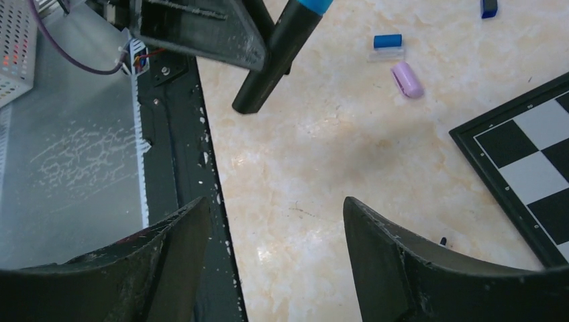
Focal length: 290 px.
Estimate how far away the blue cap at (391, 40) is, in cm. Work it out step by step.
Physical size ≈ 3.2 cm
Edges: (373, 42), (402, 39)
Apparent size = √((402 - 373)² + (42 - 39)²) = 29 px
Depth = focal length · physical size / apparent size = 290 · 3.2 / 29 = 32.0 cm
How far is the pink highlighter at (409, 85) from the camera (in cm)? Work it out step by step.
Physical size ≈ 4.3 cm
Edges: (396, 64), (417, 98)
Apparent size = √((417 - 396)² + (98 - 64)²) = 40 px
Depth = focal length · physical size / apparent size = 290 · 4.3 / 40 = 31.2 cm
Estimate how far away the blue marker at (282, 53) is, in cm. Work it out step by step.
Physical size ≈ 1.7 cm
Edges: (267, 44), (292, 60)
Apparent size = √((292 - 267)² + (60 - 44)²) = 30 px
Depth = focal length · physical size / apparent size = 290 · 1.7 / 30 = 16.4 cm
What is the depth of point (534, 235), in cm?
23.4
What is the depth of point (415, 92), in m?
0.307
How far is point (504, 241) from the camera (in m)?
0.257
